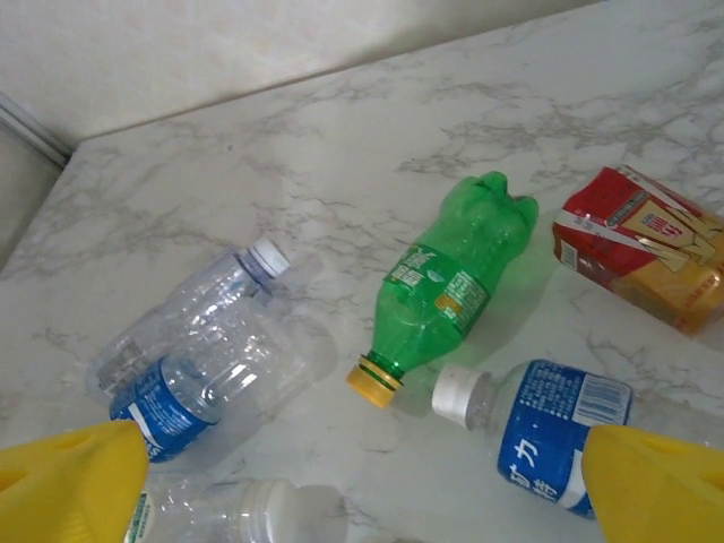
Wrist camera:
**On a mirror-reversed display of this view, which side of the red-labelled carton-like bottle at pixel <639, 243> would the green bottle at pixel <446, 289> show up on, left or right?**
Right

**Suppose the camera were aimed squarely at the green bottle at pixel <446, 289>. Which way, left or right, should it pan to center the red-labelled carton-like bottle at pixel <639, 243>?**
Right

